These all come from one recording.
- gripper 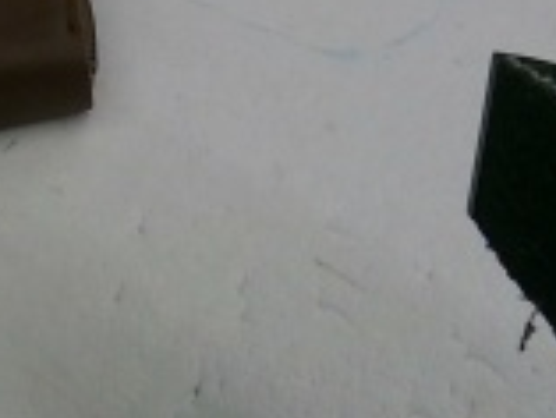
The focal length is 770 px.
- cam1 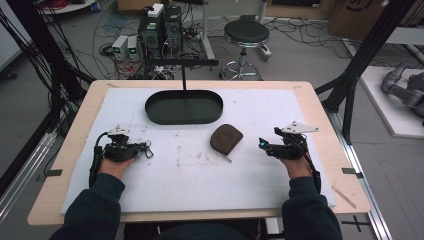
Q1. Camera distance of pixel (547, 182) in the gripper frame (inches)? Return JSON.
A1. {"value_in": 4.0}

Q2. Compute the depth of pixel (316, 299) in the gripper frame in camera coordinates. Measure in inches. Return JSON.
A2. {"value_in": 7.1}

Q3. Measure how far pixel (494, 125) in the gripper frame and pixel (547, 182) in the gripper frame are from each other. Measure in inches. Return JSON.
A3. {"value_in": 0.6}

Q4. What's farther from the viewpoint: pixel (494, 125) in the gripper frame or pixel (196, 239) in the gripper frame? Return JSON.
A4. {"value": "pixel (196, 239) in the gripper frame"}

